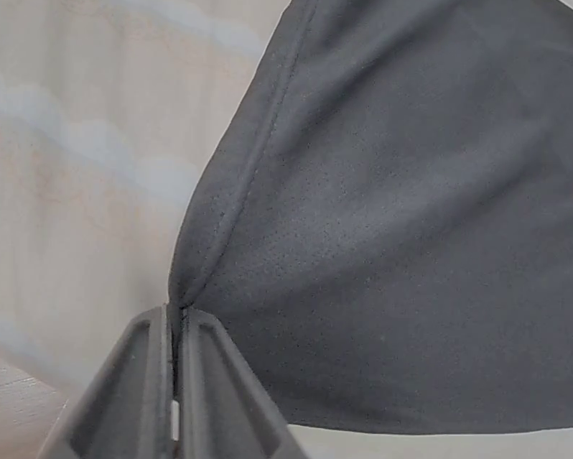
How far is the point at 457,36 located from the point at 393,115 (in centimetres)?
10.2

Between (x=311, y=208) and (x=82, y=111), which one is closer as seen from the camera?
(x=82, y=111)

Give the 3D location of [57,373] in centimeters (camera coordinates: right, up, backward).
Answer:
(-7.3, -5.4, -11.2)

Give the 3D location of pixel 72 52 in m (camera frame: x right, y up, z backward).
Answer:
(-0.082, 0.067, -0.117)

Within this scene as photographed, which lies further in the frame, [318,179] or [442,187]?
[442,187]

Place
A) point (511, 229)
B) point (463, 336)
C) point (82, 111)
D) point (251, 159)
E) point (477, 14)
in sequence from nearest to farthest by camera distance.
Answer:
1. point (82, 111)
2. point (251, 159)
3. point (463, 336)
4. point (511, 229)
5. point (477, 14)

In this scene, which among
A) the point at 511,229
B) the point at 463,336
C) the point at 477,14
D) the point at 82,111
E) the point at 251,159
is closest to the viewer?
the point at 82,111

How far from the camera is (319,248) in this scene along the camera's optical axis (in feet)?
0.485

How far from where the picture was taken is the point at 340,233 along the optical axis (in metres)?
0.153

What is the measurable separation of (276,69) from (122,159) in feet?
0.262

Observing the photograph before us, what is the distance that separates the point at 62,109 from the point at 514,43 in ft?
1.053

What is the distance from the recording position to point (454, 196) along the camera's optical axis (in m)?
0.187

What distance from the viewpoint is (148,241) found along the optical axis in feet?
0.395

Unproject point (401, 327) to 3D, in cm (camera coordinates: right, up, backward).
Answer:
(5.0, -4.3, -16.7)

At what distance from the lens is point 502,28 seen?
0.859 feet

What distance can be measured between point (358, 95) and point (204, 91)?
7.7cm

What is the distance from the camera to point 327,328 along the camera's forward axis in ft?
0.484

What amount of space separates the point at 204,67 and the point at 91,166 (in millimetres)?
65

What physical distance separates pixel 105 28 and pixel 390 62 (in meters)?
0.148

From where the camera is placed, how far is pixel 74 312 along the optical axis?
11.0cm

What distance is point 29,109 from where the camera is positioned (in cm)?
10.6

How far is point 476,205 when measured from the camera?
19.9 cm

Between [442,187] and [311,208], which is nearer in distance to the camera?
[311,208]
